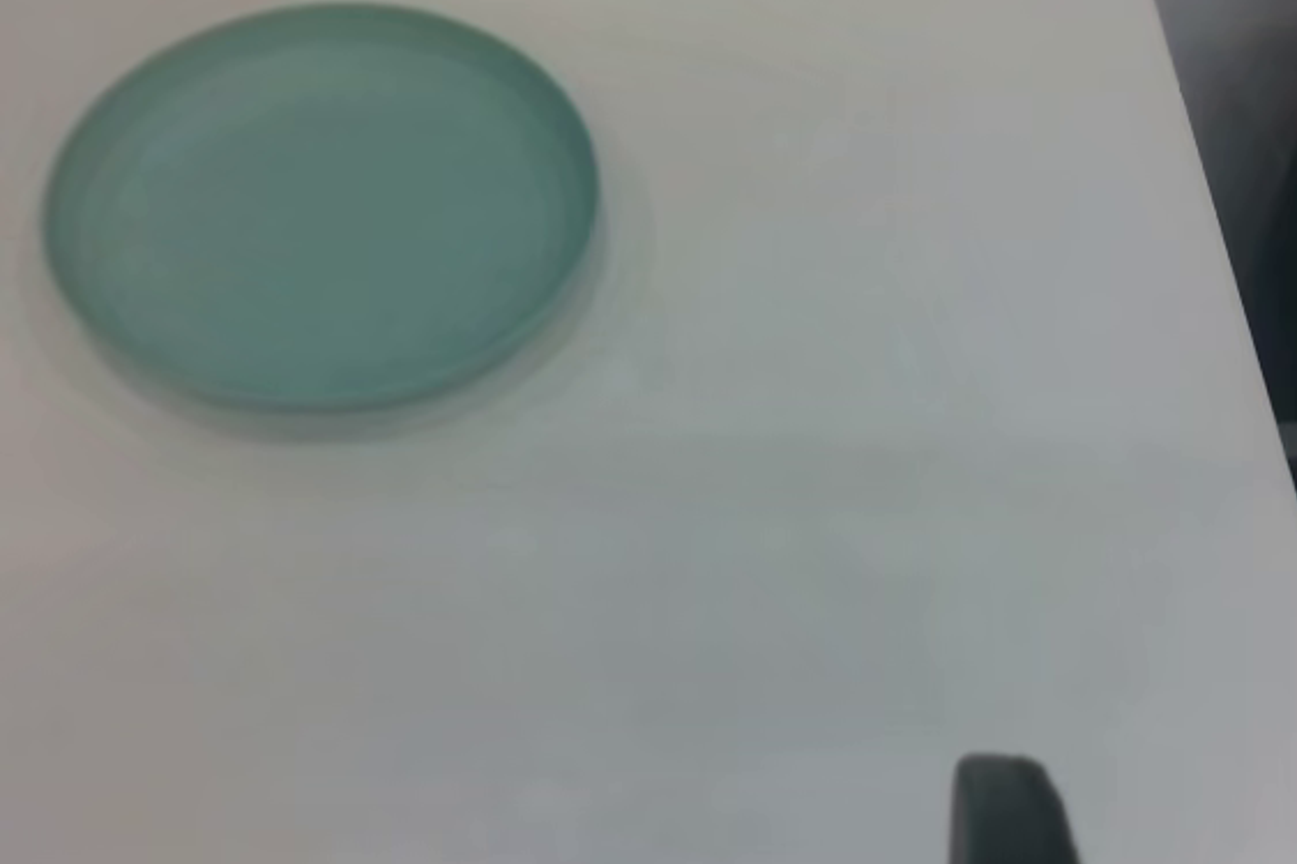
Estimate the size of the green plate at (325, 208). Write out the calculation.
Actual span ~ 20.4 cm
Edges: (47, 207), (595, 207)
Span in the image = 595 - 47 = 548 px
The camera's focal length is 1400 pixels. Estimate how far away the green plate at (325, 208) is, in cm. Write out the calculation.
Distance from the camera = focal length * actual span / span in the image = 1400 * 20.4 / 548 = 52.1 cm
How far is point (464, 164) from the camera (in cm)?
56.0
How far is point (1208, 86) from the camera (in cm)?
90.0
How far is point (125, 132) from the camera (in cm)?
55.6
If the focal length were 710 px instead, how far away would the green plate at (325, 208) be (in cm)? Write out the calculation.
Distance from the camera = focal length * actual span / span in the image = 710 * 20.4 / 548 = 26.4 cm
